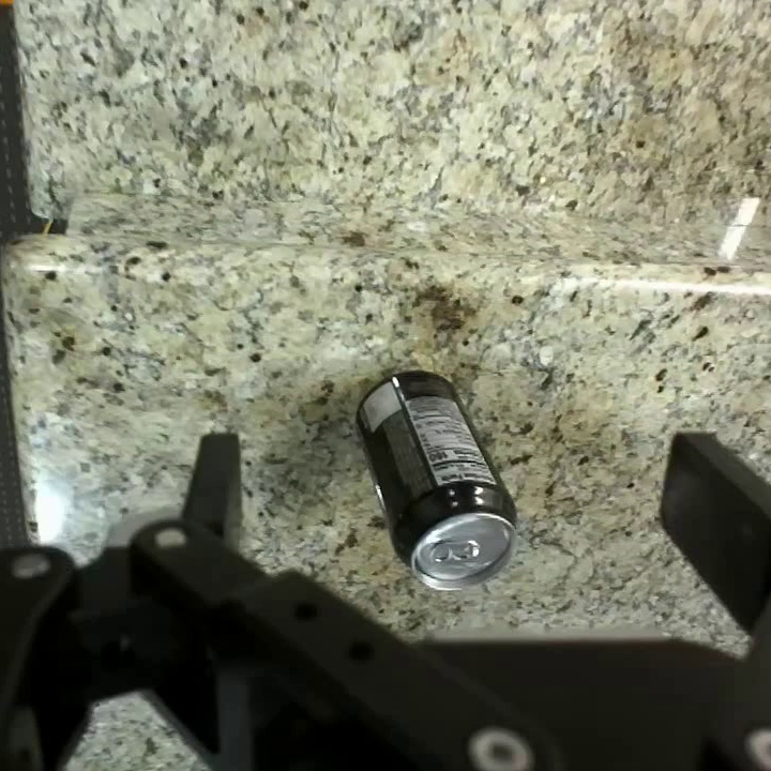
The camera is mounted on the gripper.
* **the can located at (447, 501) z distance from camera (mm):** 383
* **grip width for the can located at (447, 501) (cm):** 6
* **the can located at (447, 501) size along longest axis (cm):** 12
